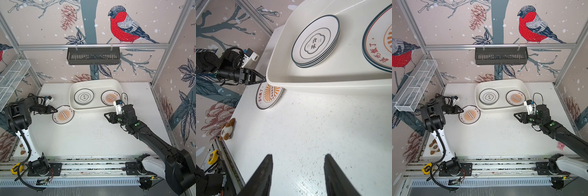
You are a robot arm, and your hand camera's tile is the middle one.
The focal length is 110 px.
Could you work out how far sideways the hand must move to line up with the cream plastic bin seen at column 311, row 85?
Just about 3 cm right.
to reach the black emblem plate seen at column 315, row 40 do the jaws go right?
Yes
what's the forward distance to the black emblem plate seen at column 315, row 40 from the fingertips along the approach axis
35 cm or so.
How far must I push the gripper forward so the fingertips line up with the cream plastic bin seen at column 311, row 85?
Approximately 14 cm.
